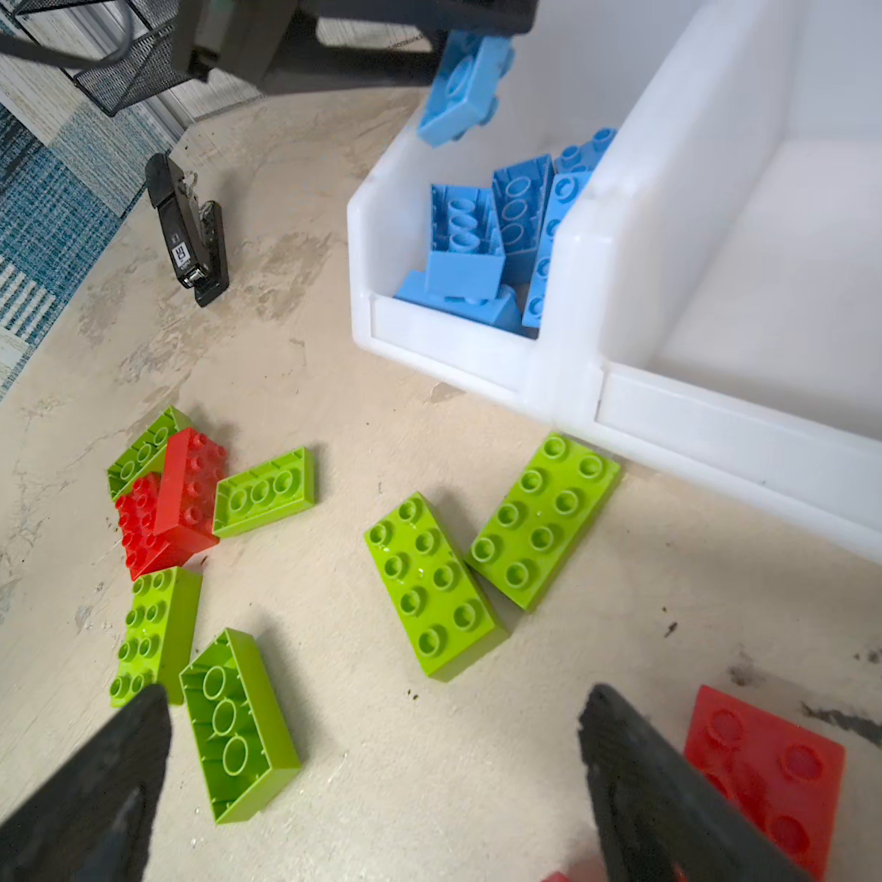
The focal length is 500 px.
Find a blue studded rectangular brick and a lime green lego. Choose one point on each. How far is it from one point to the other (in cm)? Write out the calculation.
Blue studded rectangular brick: pixel (461, 105), depth ≈ 16.4 cm
Lime green lego: pixel (451, 622), depth ≈ 18.1 cm
Offset in the image plane ≈ 16.6 cm
Depth offset = 18.1 - 16.4 = 1.7 cm
Distance = √(offset in the image plane² + depth offset²) = √(16.6² + 1.7²) = 16.7 cm
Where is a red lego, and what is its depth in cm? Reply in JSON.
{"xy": [769, 764], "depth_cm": 12.7}
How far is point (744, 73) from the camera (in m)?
0.17
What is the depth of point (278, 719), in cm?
21.5
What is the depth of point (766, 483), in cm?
14.1
